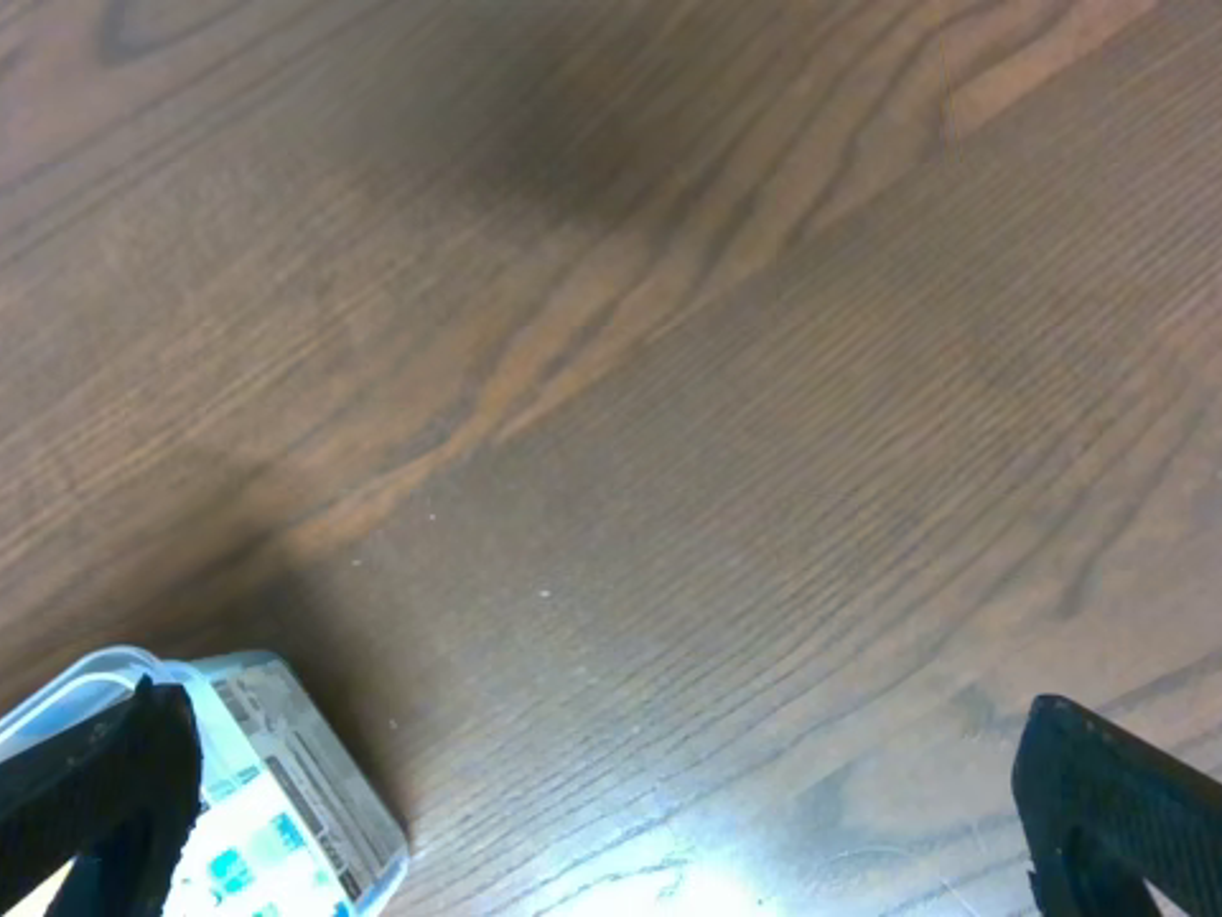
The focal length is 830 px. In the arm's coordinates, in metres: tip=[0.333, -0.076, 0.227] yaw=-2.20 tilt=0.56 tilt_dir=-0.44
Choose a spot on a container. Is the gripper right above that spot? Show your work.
Container: at (294, 852)
Going straight down, the gripper lands at: (675, 614)
Error right in the picture ≈ -0.125 m
Error up in the picture ≈ -0.077 m
Picture right, in the arm's axes = (cos(yaw), sin(yaw)) = (cos(-2.20), sin(-2.20)) = (-0.589, -0.808)
Picture up, in the arm's axes = (-sin(yaw), cos(yaw)) = (0.808, -0.589)
Move = error right × picture right + error up × picture up = -0.125 × (-0.589, -0.808) + (-0.077) × (0.808, -0.589) = (0.011, 0.146) m
Target = tip + move = (0.333, -0.076) + (0.011, 0.146) = (0.344, 0.070) m
Length of the move = √(0.011² + 0.146²) = 0.146 m
Lined up (within 0.02 m)? 0.146 ≥ 0.02, so no
